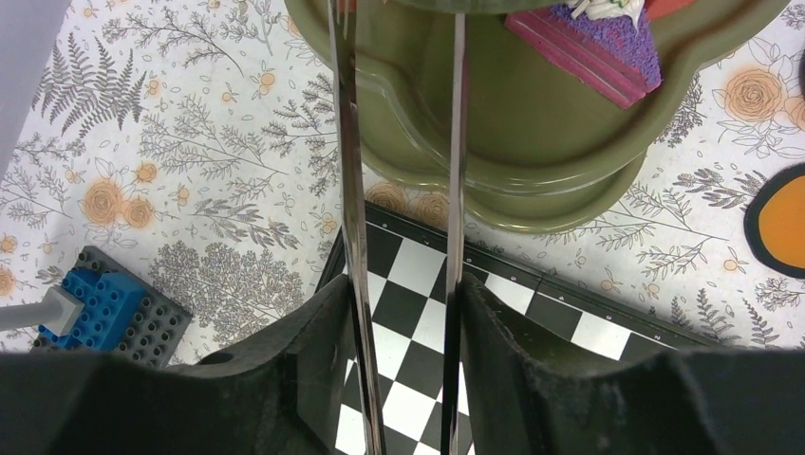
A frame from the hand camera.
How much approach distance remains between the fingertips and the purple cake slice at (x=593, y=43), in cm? Roughly 8 cm.
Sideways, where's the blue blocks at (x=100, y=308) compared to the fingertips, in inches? Left: 11 in.
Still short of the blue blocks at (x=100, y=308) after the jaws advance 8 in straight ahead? No.
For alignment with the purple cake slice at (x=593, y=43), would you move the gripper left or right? Right.
